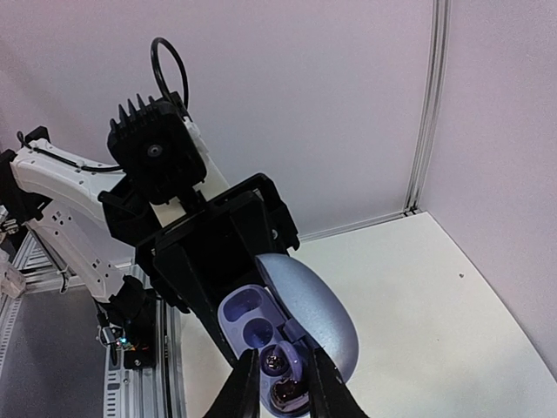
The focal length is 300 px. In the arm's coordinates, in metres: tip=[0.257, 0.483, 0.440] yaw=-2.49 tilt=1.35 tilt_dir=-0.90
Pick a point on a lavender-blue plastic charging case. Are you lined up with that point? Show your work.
Lavender-blue plastic charging case: pixel (252, 317)
Where the gripper would land if it went straight down: (284, 365)
Gap right in the image ≈ -0.013 m
Gap up in the image ≈ 0.023 m
Image right, in the arm's axes = (cos(yaw), sin(yaw)) = (cos(-2.49), sin(-2.49)) = (-0.795, -0.606)
Image up, in the arm's axes = (-sin(yaw), cos(yaw)) = (0.606, -0.795)
Move = gap right × image right + gap up × image up = -0.013 × (-0.795, -0.606) + 0.023 × (0.606, -0.795) = (0.024, -0.010) m
Target = tip + move = (0.257, 0.483) + (0.024, -0.010) = (0.281, 0.473) m
Distance to move = √(0.024² + (-0.010)²) = 0.026 m
Lined up (within 0.02 m)? 0.026 ≥ 0.02, so no
